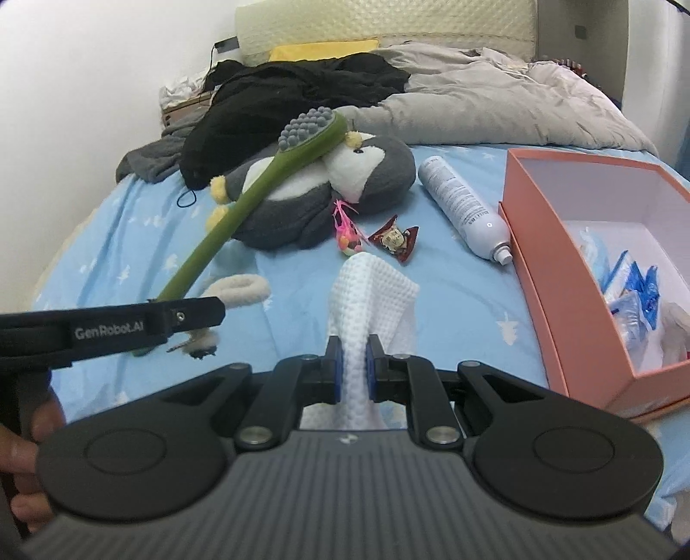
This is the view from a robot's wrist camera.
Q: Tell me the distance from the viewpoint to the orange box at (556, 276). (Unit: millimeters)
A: Around 253 mm.
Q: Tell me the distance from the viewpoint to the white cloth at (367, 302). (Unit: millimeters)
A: Around 149 mm.
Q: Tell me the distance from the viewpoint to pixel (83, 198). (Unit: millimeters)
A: Around 1079 mm.
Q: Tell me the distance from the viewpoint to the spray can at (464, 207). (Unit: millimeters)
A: Around 401 mm.
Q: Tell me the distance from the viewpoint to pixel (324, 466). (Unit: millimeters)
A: Around 48 mm.
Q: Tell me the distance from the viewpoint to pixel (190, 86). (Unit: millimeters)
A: Around 1511 mm.
